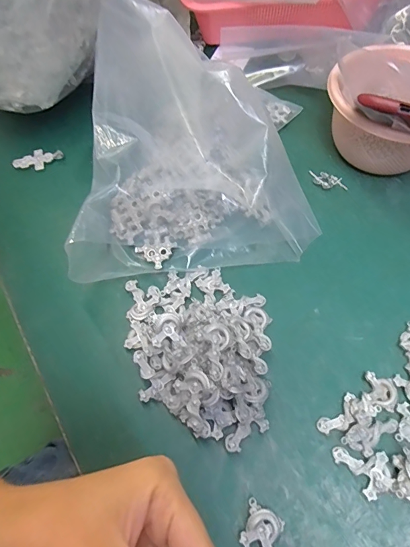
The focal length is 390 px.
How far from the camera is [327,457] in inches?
12.59

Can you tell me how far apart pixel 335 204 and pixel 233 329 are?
0.645 feet

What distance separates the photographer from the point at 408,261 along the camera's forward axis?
1.312 ft

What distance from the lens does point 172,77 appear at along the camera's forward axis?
40.2 cm

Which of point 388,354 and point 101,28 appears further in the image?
point 101,28

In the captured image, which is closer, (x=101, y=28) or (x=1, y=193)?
(x=101, y=28)

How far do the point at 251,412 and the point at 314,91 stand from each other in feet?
1.45

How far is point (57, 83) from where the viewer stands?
1.455 feet

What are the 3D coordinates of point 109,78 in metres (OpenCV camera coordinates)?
(-0.098, -0.201, 0.388)

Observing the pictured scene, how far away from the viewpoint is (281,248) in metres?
0.40

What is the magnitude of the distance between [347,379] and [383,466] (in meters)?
0.07

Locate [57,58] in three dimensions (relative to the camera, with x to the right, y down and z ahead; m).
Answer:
(-0.164, -0.239, 0.418)

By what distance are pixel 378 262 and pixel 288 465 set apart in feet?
0.69

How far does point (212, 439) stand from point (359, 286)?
19.8 centimetres

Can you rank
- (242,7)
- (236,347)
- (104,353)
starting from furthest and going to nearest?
1. (242,7)
2. (104,353)
3. (236,347)

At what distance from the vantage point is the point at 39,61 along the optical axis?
0.43 m

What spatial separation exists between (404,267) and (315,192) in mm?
123

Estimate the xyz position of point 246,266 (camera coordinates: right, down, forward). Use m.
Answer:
(0.041, -0.008, 0.393)

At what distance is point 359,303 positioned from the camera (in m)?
0.38

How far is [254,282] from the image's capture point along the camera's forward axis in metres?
0.39

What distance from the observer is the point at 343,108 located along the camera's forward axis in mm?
386

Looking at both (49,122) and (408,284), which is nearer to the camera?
(408,284)

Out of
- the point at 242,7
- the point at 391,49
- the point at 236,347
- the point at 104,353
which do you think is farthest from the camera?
the point at 242,7
